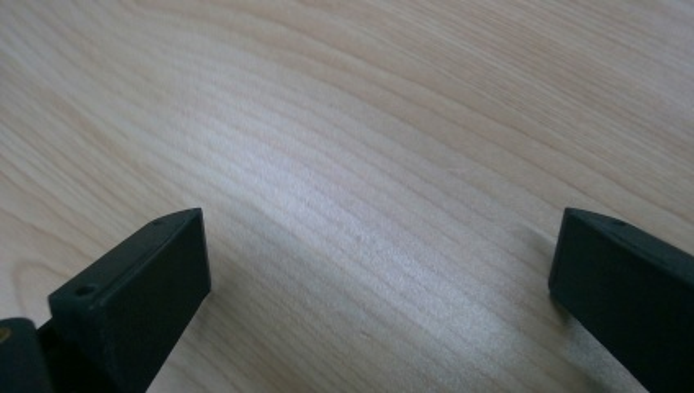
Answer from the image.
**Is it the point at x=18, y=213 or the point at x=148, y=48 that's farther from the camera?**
The point at x=148, y=48

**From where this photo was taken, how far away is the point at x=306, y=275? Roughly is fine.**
10 cm

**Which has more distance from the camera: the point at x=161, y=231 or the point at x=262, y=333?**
The point at x=262, y=333

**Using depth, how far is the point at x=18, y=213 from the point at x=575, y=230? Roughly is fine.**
15 cm

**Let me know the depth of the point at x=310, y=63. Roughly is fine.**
13 cm

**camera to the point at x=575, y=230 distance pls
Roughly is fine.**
7 cm

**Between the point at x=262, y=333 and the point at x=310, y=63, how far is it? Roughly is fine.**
9 cm

